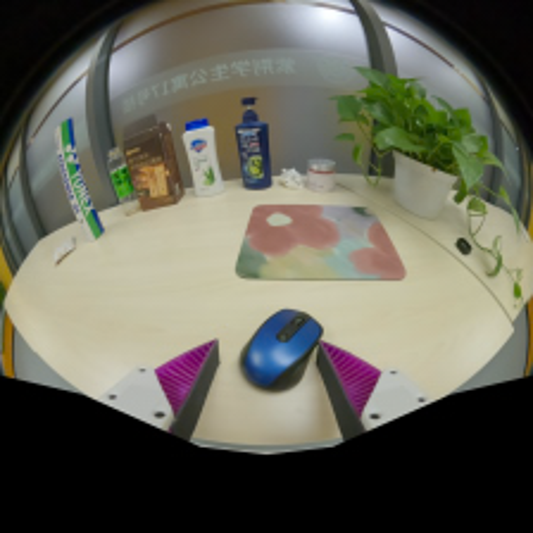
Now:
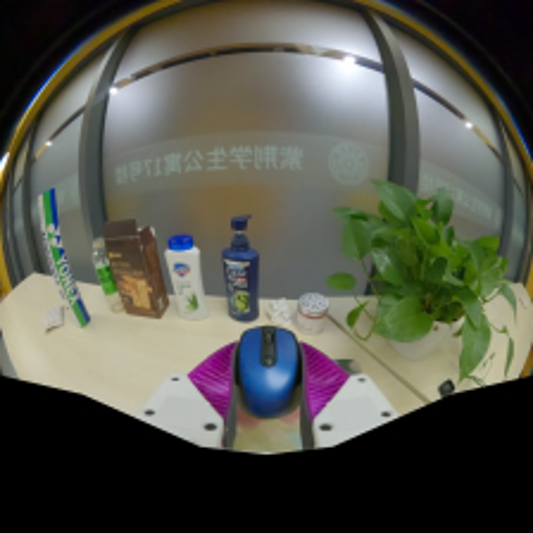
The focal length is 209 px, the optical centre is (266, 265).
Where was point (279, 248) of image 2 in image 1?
[283, 136]
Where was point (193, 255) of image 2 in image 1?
[209, 132]
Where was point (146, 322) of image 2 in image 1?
[163, 211]
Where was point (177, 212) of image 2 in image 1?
[185, 119]
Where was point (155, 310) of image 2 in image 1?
[172, 195]
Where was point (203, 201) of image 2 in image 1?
[210, 104]
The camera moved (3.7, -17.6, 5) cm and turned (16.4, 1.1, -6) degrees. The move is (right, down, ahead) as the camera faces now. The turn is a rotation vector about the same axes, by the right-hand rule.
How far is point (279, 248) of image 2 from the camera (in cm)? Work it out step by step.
In image 1: (283, 136)
Lens distortion: too large to triangulate
Depth by eye ≈ 60.9 cm
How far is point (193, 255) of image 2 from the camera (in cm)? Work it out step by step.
In image 1: (209, 132)
Lens distortion: too large to triangulate
Depth by eye ≈ 41.1 cm
